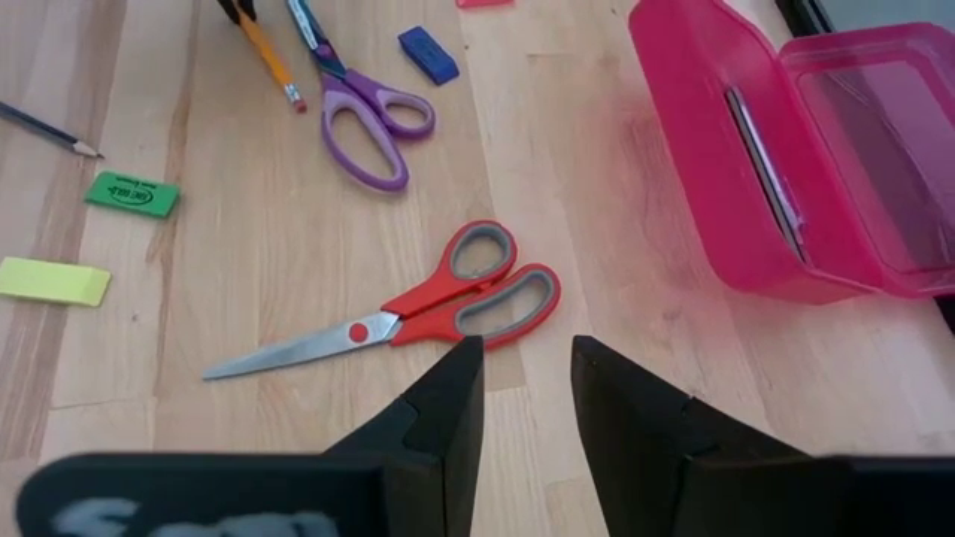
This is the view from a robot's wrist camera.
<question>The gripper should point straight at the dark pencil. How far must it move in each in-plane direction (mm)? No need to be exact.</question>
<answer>left 263 mm, up 33 mm</answer>
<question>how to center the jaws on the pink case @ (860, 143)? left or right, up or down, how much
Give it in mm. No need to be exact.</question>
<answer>right 283 mm, up 19 mm</answer>
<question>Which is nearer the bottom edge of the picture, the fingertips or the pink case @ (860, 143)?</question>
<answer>the fingertips</answer>
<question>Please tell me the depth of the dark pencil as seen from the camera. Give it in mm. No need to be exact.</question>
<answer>roughly 282 mm</answer>
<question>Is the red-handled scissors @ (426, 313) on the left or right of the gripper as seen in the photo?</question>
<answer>left</answer>
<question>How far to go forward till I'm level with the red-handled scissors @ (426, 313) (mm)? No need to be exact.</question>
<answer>roughly 145 mm</answer>
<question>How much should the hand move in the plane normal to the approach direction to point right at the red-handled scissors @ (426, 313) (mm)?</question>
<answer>left 40 mm, down 59 mm</answer>
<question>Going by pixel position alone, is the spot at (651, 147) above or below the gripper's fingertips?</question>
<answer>above</answer>
